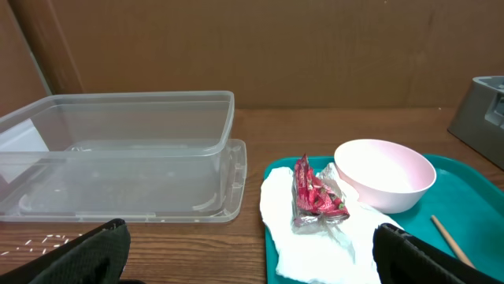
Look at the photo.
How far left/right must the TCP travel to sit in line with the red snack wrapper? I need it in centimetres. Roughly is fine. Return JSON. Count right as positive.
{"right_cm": 8}
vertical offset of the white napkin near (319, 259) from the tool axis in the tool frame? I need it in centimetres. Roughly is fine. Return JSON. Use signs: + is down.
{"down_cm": 14}
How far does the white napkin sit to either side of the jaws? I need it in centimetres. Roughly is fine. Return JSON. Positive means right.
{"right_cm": 7}
